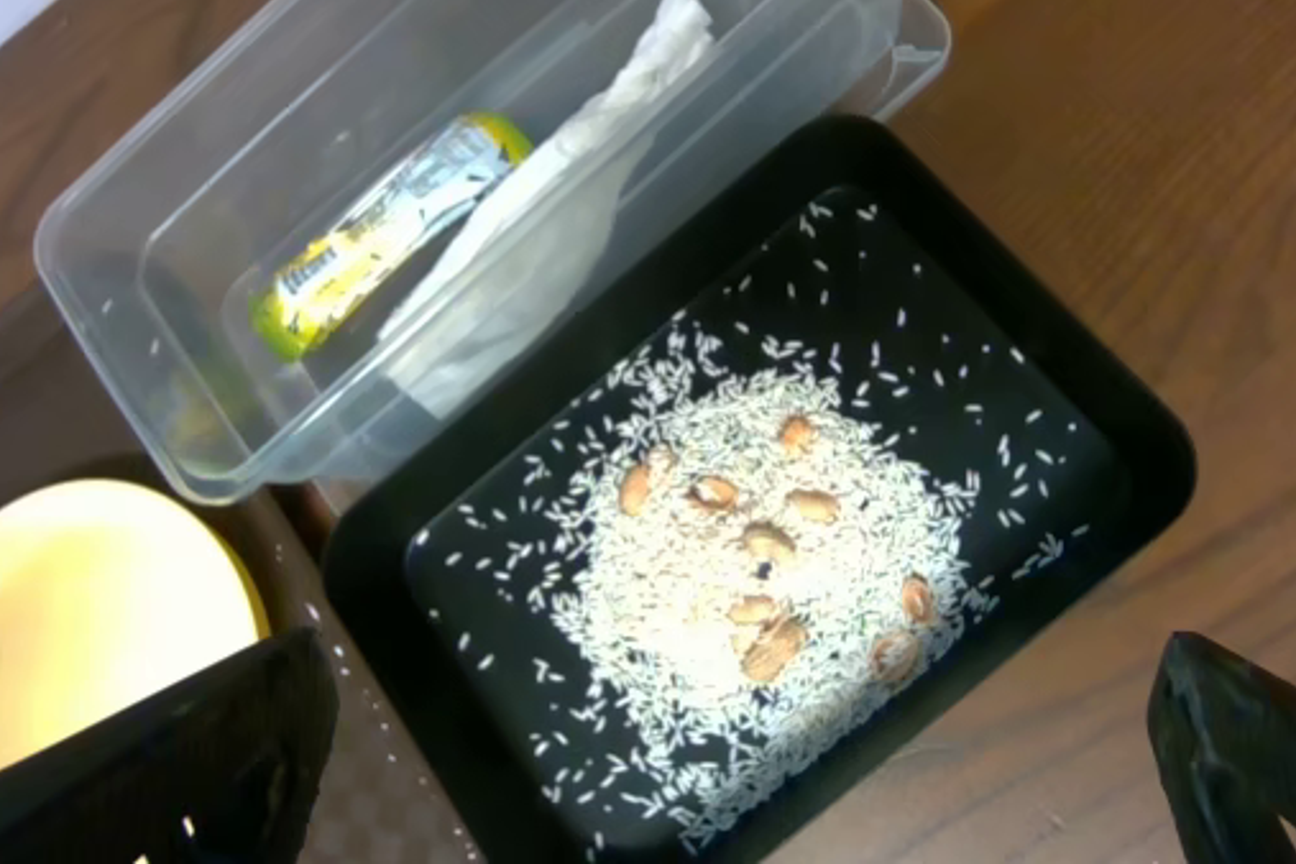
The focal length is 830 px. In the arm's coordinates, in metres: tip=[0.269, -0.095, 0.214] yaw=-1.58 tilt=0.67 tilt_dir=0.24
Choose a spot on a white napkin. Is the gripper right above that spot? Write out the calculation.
White napkin: at (509, 305)
Where the gripper would land: (846, 626)
Error right in the image ≈ -0.117 m
Error up in the image ≈ 0.113 m
Image right, in the arm's axes = (cos(yaw), sin(yaw)) = (cos(-1.58), sin(-1.58)) = (-0.009, -1.000)
Image up, in the arm's axes = (-sin(yaw), cos(yaw)) = (1.000, -0.009)
Move = error right × image right + error up × image up = -0.117 × (-0.009, -1.000) + 0.113 × (1.000, -0.009) = (0.114, 0.116) m
New position = tip + move = (0.269, -0.095) + (0.114, 0.116) = (0.383, 0.021) m
Length of the move = √(0.114² + 0.116²) = 0.163 m
Lined up (within 0.02 m)? 0.163 ≥ 0.02, so no
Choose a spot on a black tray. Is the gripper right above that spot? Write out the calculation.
Black tray: at (837, 223)
Where the gripper would land: (846, 626)
Error right in the image ≈ 0.000 m
Error up in the image ≈ 0.157 m
Image right, in the arm's axes = (cos(yaw), sin(yaw)) = (cos(-1.58), sin(-1.58)) = (-0.009, -1.000)
Image up, in the arm's axes = (-sin(yaw), cos(yaw)) = (1.000, -0.009)
Move = error right × image right + error up × image up = 0.000 × (-0.009, -1.000) + 0.157 × (1.000, -0.009) = (0.157, -0.001) m
New position = tip + move = (0.269, -0.095) + (0.157, -0.001) = (0.426, -0.096) m
Length of the move = √(0.157² + (-0.001)²) = 0.157 m
Lined up (within 0.02 m)? 0.157 ≥ 0.02, so no
